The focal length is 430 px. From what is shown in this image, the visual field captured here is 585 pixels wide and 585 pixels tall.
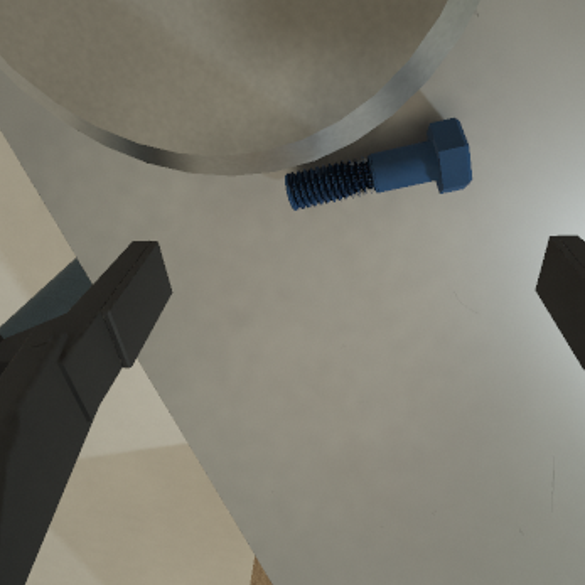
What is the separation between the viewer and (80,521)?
2.132 metres

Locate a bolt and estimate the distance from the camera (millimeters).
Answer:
[390,169], 151 millimeters

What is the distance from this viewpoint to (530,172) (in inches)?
6.46

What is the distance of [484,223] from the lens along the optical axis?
179 mm

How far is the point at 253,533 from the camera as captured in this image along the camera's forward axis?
1.118ft

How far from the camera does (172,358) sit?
0.247 metres

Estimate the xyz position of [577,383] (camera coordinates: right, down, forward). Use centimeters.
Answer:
(15.4, 4.7, 22.7)

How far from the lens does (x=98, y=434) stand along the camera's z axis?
1.761 metres

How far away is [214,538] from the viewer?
2.112 metres

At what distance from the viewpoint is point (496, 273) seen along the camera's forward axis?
194 mm

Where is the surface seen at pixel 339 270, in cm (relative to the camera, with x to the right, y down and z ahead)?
(2.3, -1.2, 20.2)

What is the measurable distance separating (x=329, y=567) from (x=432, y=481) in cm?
12.8

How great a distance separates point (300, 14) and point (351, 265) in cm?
16.2
